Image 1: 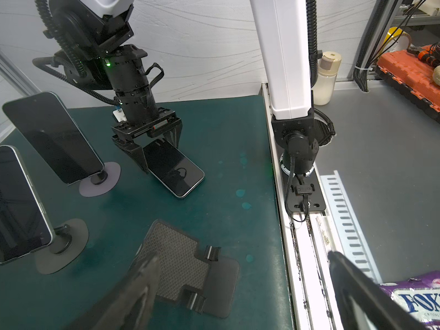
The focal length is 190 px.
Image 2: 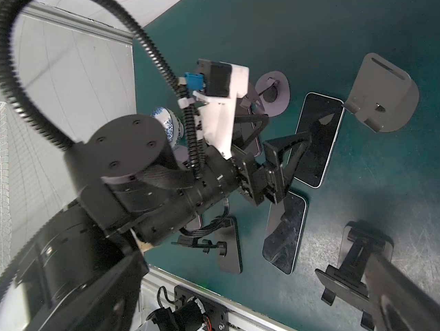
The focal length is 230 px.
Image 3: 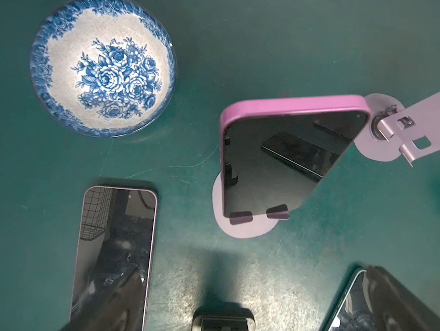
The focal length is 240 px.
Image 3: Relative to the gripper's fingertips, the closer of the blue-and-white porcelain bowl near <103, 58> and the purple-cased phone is the purple-cased phone.
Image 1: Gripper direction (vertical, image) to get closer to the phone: up.
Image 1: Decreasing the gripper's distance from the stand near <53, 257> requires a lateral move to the left.
